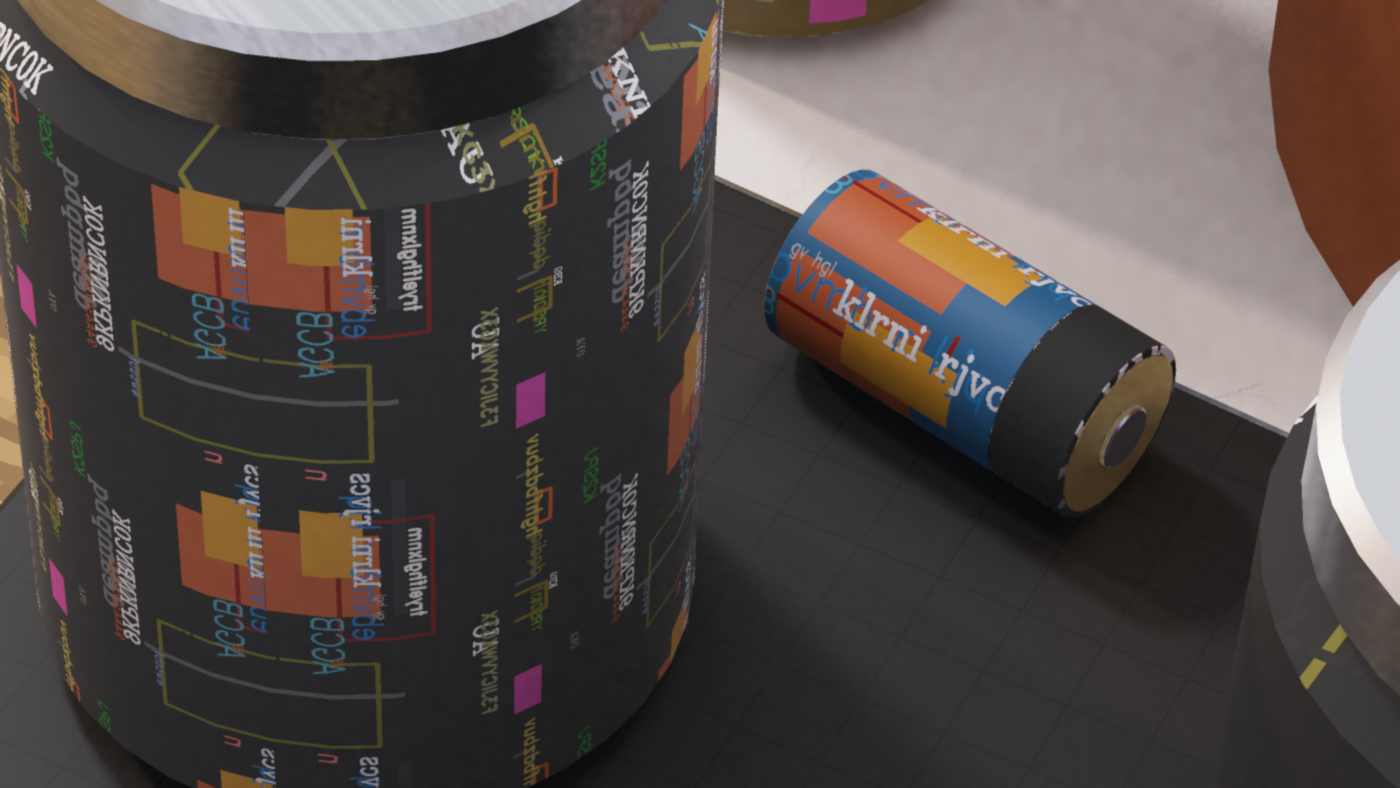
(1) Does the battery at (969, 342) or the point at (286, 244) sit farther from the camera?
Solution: The battery at (969, 342)
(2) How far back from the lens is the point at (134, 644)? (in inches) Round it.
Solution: Roughly 21 inches
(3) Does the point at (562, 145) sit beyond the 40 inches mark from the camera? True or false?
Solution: False
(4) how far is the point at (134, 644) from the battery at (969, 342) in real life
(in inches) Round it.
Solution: Roughly 5 inches
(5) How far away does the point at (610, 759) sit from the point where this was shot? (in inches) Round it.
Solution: Roughly 22 inches
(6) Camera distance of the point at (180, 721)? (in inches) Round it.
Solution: Roughly 21 inches
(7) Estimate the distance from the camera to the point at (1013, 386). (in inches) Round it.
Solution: Roughly 22 inches
